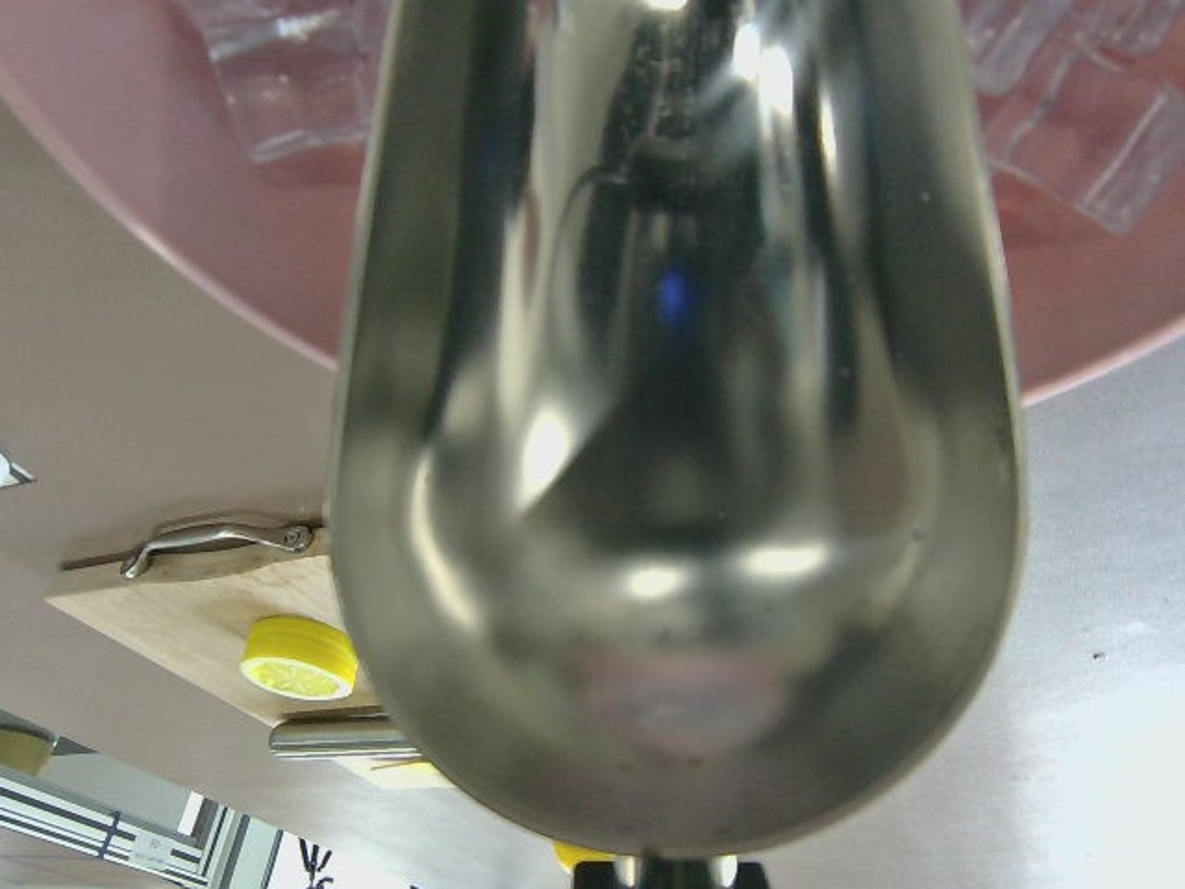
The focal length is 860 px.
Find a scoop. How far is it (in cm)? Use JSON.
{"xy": [676, 495], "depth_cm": 12.0}
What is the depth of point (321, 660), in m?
0.442
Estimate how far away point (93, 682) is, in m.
0.606
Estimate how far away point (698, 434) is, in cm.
12.0
